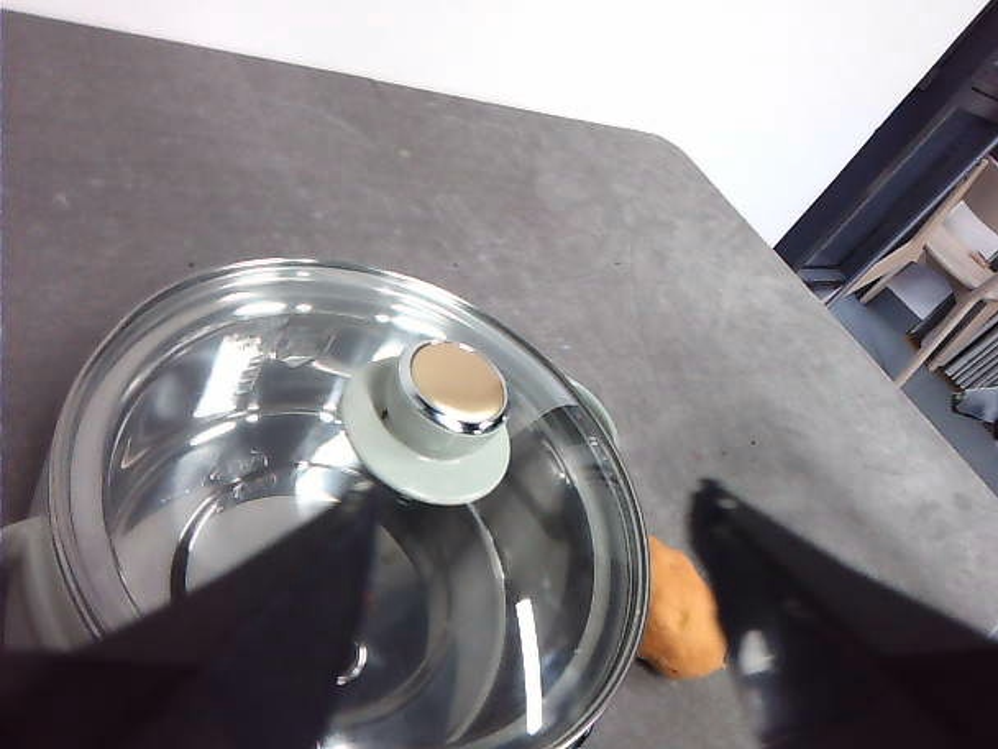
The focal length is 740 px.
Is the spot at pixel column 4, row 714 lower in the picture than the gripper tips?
Yes.
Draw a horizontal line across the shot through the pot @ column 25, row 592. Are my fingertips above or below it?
The fingertips appear above the pot @ column 25, row 592 in the shot.
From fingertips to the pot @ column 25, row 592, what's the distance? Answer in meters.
Estimated at 0.203 m.
